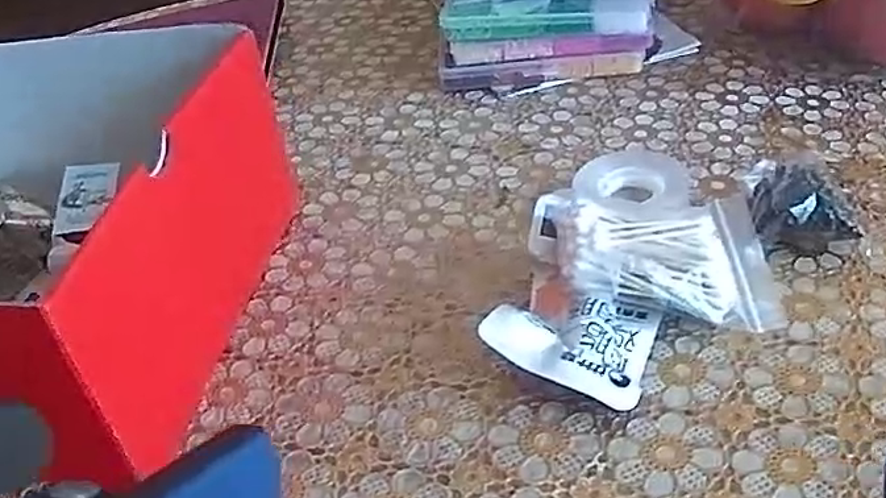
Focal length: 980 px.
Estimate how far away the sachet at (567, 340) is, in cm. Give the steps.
True size ≈ 6.9 cm
Opposite edges: (490, 312), (645, 369)
Size in pixels = √((645 - 490)² + (369 - 312)²) = 165 px
Distance = focal length · true size / size in pixels = 980 · 6.9 / 165 = 41.0 cm
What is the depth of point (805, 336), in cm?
42.2
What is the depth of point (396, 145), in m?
0.572
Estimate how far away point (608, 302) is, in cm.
42.2
